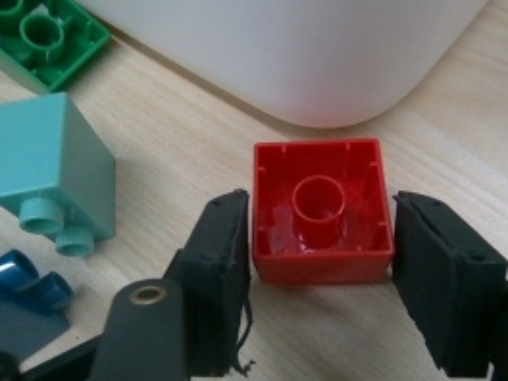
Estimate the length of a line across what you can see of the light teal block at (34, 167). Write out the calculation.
True size ~ 3.0 cm
Edges: (2, 206), (80, 115)
Size in pixels = sqrt((80 - 2)**2 + (206 - 115)**2) = 120 px
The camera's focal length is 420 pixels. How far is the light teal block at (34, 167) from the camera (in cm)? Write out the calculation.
Distance = focal length * true size / size in pixels = 420 * 3.0 / 120 = 10.5 cm
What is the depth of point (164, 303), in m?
0.064
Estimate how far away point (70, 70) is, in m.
0.143
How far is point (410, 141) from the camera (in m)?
0.133
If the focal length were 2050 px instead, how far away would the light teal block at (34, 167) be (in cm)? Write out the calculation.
Distance = focal length * true size / size in pixels = 2050 * 3.0 / 120 = 51.2 cm
